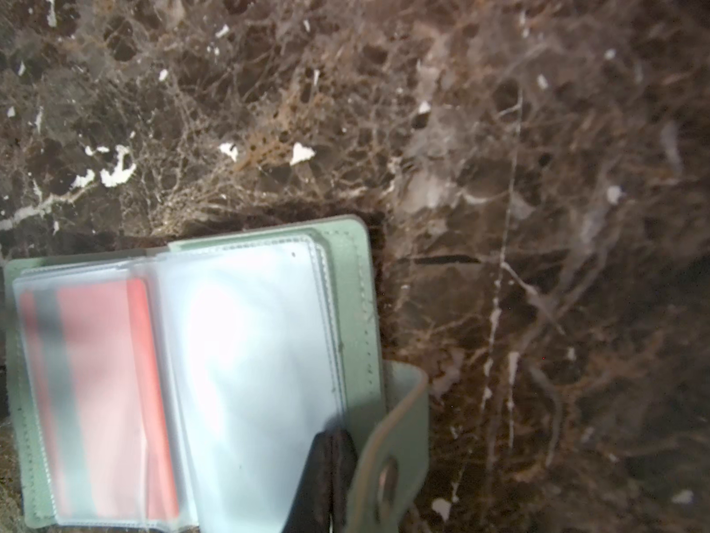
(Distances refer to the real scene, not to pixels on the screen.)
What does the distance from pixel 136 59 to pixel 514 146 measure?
13.8 centimetres

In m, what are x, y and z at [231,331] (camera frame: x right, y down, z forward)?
(-0.042, 0.020, 0.097)

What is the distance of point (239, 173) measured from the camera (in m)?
0.10

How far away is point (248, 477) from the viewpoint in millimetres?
100

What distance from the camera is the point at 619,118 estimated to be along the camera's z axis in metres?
0.08

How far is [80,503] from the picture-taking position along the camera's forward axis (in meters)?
0.11

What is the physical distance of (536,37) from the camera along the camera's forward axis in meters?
0.08

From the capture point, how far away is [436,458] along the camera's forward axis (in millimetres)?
91

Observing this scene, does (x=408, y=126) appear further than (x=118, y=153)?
No

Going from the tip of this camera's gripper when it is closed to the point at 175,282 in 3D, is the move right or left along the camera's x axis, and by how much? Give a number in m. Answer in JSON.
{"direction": "left", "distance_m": 0.053}

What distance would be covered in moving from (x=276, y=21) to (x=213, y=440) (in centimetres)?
13.5

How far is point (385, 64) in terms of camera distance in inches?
3.49

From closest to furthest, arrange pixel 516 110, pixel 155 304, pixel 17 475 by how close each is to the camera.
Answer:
pixel 516 110 < pixel 155 304 < pixel 17 475

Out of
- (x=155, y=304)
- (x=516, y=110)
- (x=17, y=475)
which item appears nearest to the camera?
(x=516, y=110)

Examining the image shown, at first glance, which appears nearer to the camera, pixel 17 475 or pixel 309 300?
pixel 309 300

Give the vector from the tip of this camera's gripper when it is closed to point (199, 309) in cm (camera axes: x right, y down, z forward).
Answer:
(-4.5, -3.9, 0.6)

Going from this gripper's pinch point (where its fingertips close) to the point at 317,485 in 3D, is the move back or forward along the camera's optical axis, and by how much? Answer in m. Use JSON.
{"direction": "back", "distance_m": 0.025}

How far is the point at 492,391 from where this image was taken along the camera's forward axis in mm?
86

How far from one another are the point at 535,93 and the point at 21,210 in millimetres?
222

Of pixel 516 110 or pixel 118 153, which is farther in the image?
pixel 118 153

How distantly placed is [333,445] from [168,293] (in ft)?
0.24

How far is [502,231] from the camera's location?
83 mm

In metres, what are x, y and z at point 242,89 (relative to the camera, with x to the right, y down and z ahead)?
(-0.039, -0.056, 0.101)

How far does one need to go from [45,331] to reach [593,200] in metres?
0.19

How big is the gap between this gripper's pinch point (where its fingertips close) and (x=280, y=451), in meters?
0.02

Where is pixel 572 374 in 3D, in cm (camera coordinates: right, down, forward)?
(5.5, 2.6, 8.1)

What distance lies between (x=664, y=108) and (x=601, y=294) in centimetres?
4.0
